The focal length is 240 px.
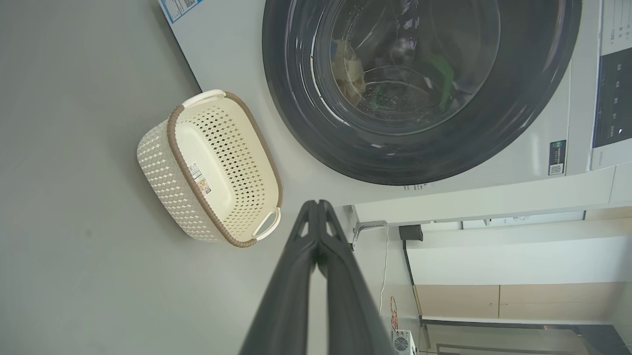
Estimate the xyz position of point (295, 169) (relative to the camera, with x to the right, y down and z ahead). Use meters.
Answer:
(-0.051, -0.007, 0.567)

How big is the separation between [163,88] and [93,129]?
6.69 inches

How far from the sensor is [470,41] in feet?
1.22

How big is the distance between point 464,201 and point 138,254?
4.263ft

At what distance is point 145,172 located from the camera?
390mm

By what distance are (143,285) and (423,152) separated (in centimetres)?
53.3

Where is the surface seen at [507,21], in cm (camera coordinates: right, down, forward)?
(27.8, -22.2, 33.3)

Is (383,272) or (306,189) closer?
(306,189)

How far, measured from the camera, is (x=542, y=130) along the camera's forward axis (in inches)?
14.80

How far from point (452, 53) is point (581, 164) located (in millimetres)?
290

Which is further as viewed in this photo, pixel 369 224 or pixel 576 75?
pixel 369 224

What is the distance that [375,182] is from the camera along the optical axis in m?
0.48

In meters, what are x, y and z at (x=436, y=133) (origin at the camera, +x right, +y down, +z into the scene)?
(0.210, -0.070, 0.417)

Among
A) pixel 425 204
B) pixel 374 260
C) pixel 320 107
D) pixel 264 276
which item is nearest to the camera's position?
pixel 320 107

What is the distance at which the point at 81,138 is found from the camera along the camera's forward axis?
1.154 ft

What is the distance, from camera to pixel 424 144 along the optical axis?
42.4 cm

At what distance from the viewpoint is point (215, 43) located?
1.574 ft

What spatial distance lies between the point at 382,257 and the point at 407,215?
103.7cm

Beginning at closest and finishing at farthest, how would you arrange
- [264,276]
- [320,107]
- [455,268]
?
1. [320,107]
2. [264,276]
3. [455,268]

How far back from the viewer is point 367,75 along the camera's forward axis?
1.519 feet

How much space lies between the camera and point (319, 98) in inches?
18.36

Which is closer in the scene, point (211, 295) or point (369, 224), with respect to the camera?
point (211, 295)

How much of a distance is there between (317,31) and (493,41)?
0.28 meters
